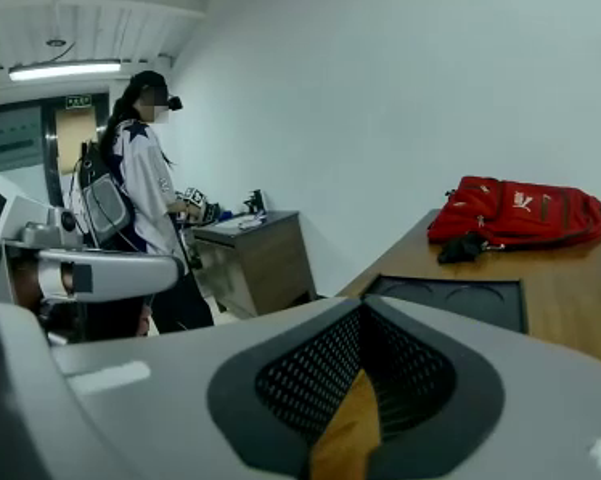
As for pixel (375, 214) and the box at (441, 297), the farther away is pixel (375, 214).
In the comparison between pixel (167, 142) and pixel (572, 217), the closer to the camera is pixel (572, 217).
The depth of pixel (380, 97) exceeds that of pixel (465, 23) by 39.5 cm.
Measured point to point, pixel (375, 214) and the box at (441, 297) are 92.0 cm apart.
